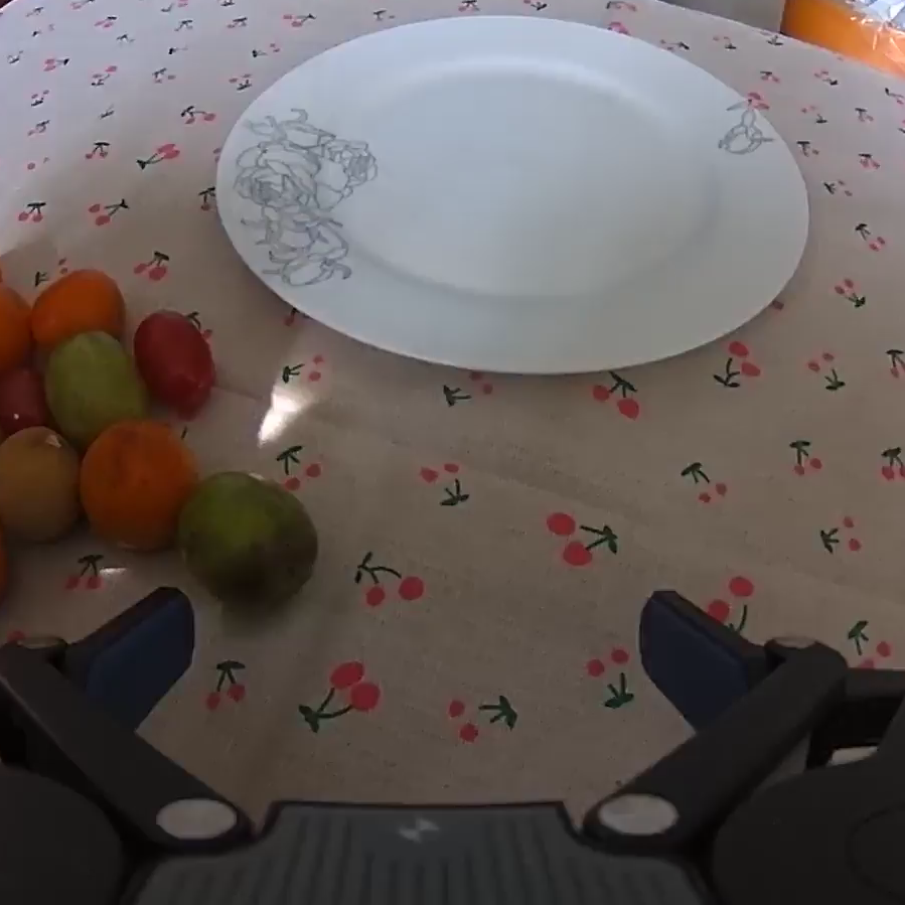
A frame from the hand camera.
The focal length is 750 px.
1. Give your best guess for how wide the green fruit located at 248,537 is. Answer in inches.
Best guess: 1.3 in.
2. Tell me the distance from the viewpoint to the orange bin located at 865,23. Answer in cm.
Depth: 54.0 cm.
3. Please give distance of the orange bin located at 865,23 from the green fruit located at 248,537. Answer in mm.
About 723 mm, straight-line.
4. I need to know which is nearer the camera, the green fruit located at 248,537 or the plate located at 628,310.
the green fruit
